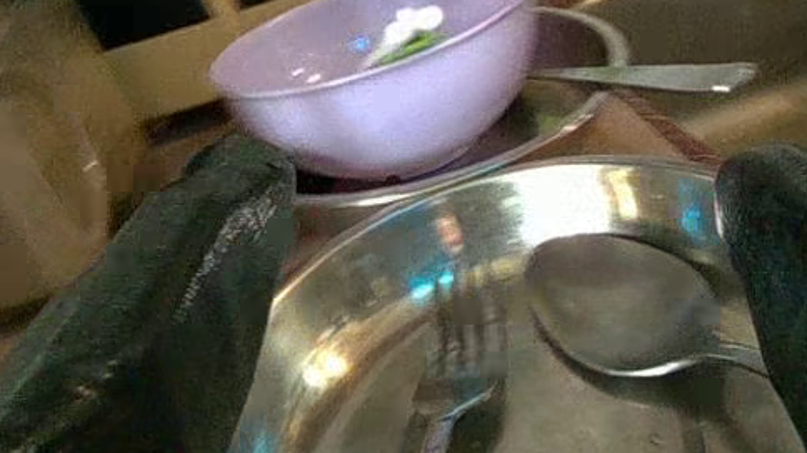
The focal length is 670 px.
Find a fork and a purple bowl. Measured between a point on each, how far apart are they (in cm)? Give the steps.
Fork: at (466, 363), depth ~ 19.0 cm
Purple bowl: at (404, 117), depth ~ 24.6 cm
Difference in the image plane ~ 7.5 cm
Depth difference = 24.6 - 19.0 = 5.6 cm
Distance = sqrt(difference in the image plane**2 + depth difference**2) = sqrt(7.5**2 + 5.6**2) = 9.4 cm
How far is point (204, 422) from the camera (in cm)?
6.8
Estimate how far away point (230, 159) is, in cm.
8.8
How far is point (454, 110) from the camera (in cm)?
25.4
